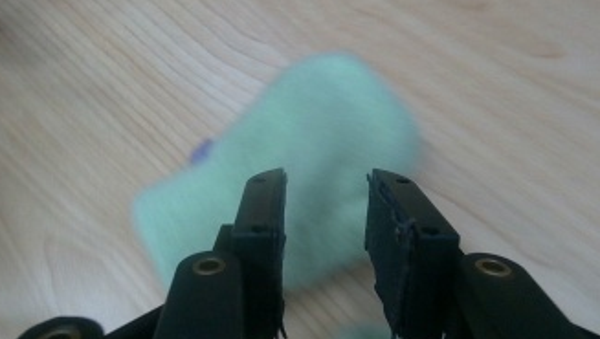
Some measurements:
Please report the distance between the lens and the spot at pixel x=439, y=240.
0.072 metres
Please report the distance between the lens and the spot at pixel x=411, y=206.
0.083 metres
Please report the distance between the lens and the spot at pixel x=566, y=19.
0.205 metres
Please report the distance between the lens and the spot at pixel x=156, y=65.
0.192 metres
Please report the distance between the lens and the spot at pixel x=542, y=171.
0.170 metres
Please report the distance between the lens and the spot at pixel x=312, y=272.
0.124 metres
